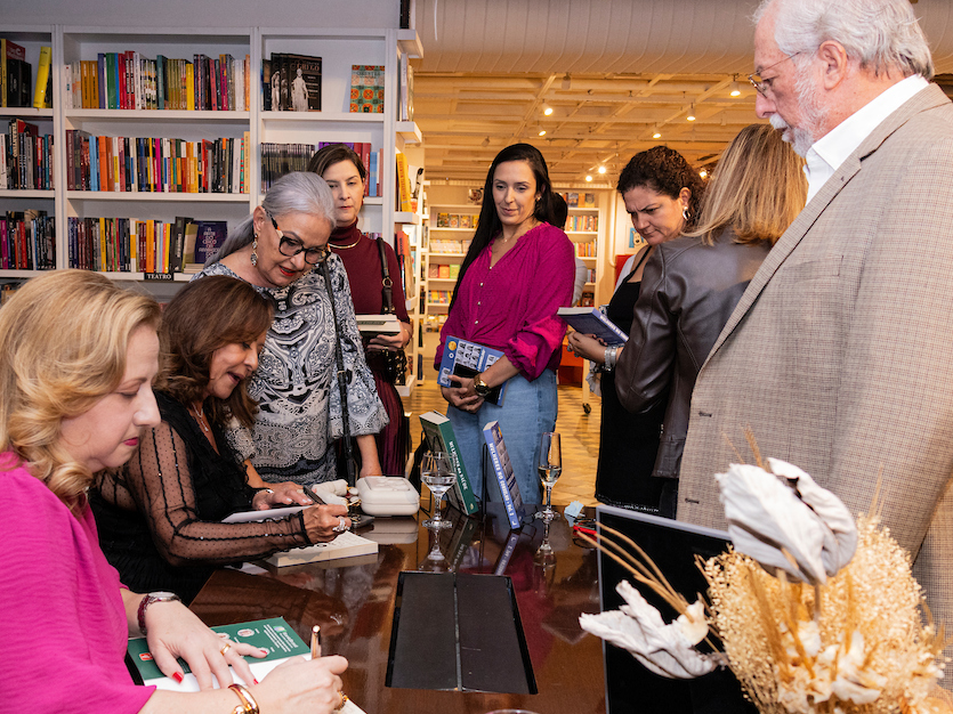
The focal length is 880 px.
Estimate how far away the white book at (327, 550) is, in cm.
192.8
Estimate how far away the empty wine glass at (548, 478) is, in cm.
219.1
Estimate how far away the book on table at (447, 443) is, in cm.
225.4
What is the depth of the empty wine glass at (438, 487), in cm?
209.8
